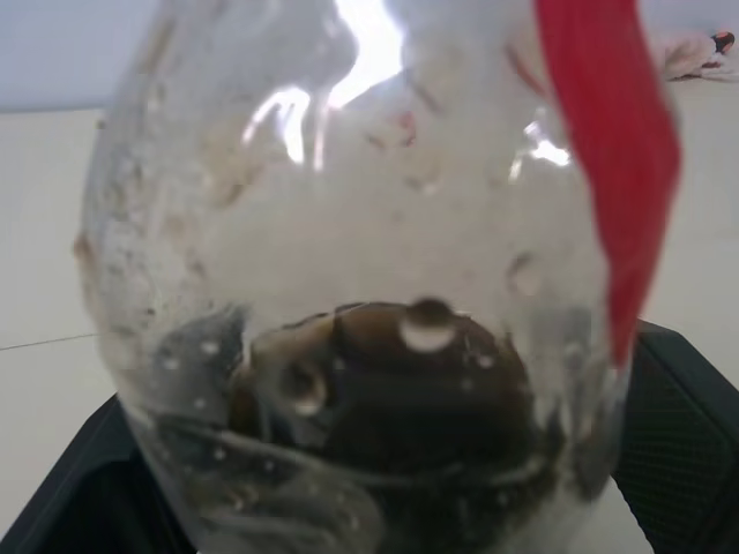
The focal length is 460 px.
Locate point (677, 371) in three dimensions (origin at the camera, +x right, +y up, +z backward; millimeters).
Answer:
(46, -13, -67)

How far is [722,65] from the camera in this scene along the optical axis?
1.626 feet

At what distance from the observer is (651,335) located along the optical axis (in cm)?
7.4

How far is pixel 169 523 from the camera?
7.0cm

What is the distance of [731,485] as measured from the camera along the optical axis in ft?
0.190

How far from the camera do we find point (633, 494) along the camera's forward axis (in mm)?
73

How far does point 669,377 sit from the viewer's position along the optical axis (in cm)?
6.6

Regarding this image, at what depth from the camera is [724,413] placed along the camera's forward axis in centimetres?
6.0

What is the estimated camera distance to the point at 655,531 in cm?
6.8

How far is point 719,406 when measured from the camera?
6.1 centimetres
